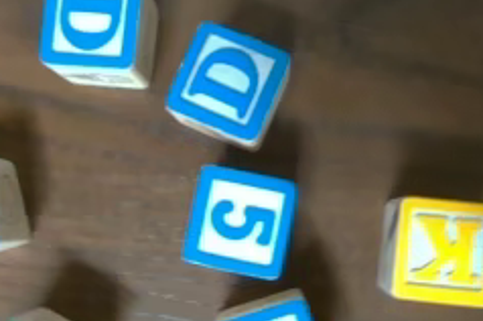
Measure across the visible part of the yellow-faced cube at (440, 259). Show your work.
True size ≈ 3.0 cm
Edge pixels: (436, 301), (446, 200)
Size in pixels = √((446 − 436)² + (301 − 200)²) = 101 px
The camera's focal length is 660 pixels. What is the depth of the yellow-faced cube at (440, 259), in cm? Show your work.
Depth = focal length × true size ÷ size in pixels = 660 × 3.0 ÷ 101 = 19.6 cm
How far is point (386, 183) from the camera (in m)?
0.228
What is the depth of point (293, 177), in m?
0.230
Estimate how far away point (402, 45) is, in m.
0.230
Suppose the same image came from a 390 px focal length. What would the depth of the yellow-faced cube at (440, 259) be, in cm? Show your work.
Depth = focal length × true size ÷ size in pixels = 390 × 3.0 ÷ 101 = 11.6 cm
